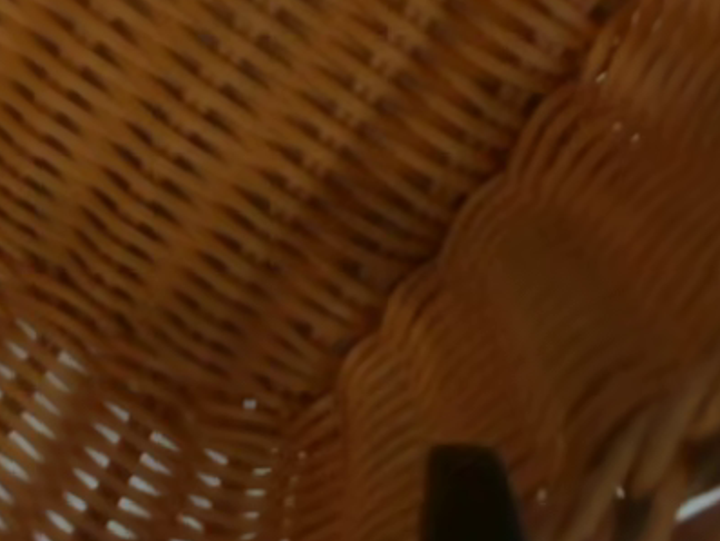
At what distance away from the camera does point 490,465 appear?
120 millimetres

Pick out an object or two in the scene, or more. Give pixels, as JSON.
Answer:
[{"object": "woven wall", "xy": [147, 169]}]

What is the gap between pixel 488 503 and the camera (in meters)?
0.111

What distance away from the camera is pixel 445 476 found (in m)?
0.117

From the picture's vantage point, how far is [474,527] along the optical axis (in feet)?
0.349
